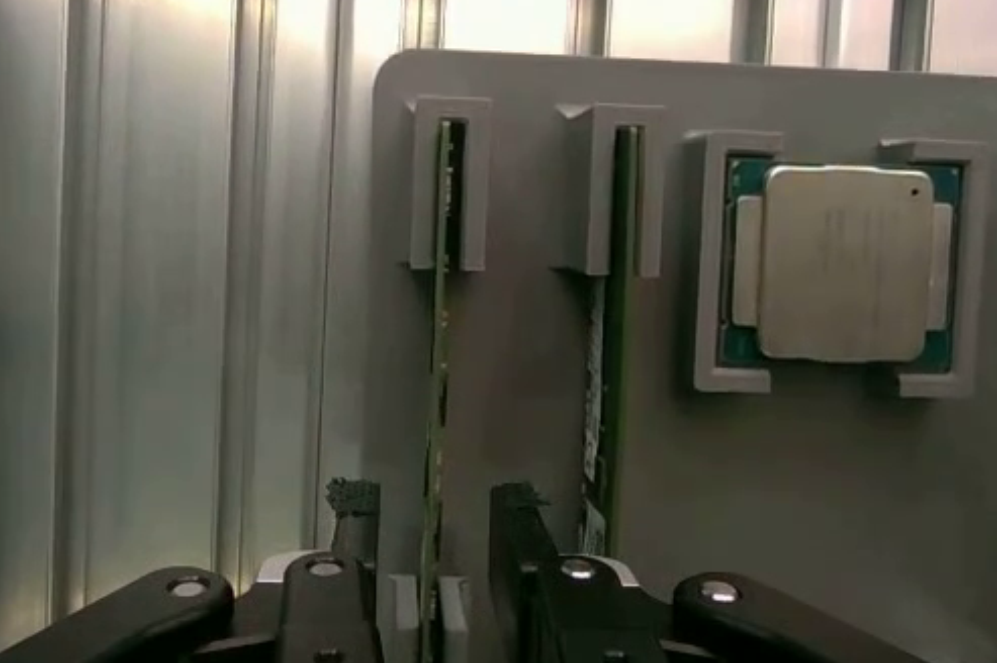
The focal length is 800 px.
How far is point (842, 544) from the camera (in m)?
0.191
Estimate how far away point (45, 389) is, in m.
0.190
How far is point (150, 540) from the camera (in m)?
0.193
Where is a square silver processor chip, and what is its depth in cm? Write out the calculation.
Pixel: (846, 243)
Endpoints: (842, 363), (849, 167)
Size in pixels = sqrt((849 - 842)^2 + (363 - 167)^2) = 196 px
True size ≈ 4.3 cm
Depth = focal length * true size / size in pixels = 800 * 4.3 / 196 = 17.6 cm
